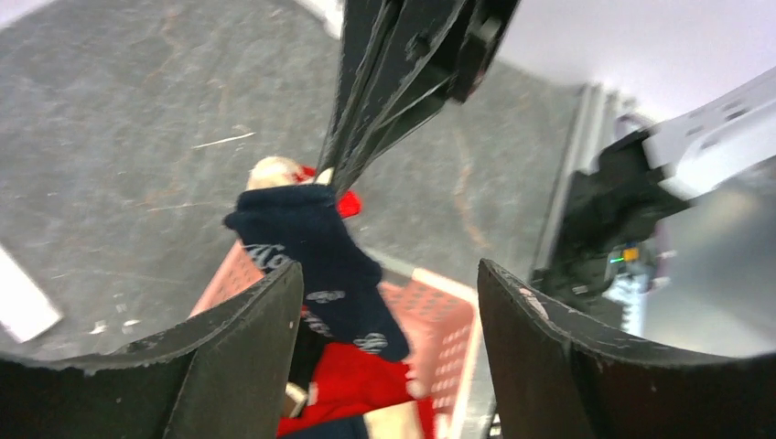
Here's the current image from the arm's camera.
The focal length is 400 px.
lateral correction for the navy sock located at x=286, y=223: Left
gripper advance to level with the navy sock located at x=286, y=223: 4 cm
